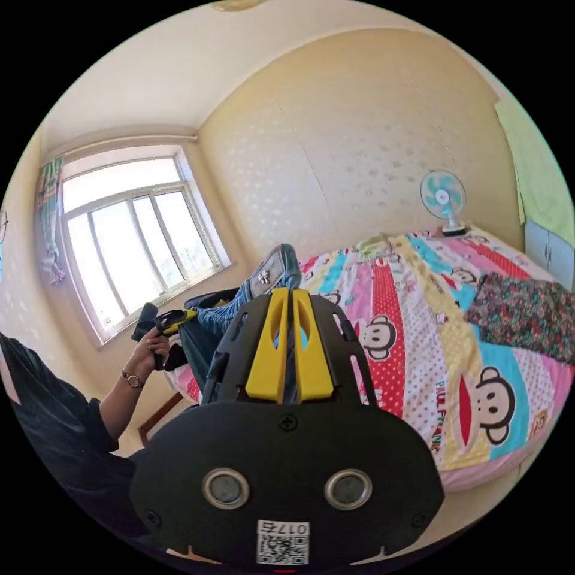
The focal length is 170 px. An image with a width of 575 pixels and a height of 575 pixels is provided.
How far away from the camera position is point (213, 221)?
1851mm

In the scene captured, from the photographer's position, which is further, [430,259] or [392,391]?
[430,259]

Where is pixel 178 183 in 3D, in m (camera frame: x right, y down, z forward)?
(-1.404, -1.428, 1.632)

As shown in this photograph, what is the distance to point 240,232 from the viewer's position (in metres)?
2.06

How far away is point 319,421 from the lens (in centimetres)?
4.4

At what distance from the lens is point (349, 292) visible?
0.78 meters

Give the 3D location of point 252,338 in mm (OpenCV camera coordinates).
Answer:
(-16, 22, 79)

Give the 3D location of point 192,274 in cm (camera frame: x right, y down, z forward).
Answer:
(-110.2, -23.1, 179.0)

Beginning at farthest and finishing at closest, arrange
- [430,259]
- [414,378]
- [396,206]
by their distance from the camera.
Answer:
[396,206] > [430,259] > [414,378]

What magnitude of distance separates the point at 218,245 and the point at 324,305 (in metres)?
2.15

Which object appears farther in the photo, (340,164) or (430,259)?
(340,164)

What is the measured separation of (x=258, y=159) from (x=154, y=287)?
1.74 metres

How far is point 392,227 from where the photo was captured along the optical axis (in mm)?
1212

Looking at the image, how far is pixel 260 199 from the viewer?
1.70 meters

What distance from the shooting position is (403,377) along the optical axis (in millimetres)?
302

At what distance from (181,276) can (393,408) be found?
2.02m

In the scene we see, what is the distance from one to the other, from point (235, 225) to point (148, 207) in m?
1.12

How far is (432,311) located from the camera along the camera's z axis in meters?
0.42

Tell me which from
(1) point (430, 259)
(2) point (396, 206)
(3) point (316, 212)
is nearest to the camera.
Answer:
(1) point (430, 259)

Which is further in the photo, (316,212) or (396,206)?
(316,212)

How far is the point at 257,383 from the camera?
6.1 cm

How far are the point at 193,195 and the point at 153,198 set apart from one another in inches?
21.07

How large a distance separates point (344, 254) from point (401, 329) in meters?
1.06
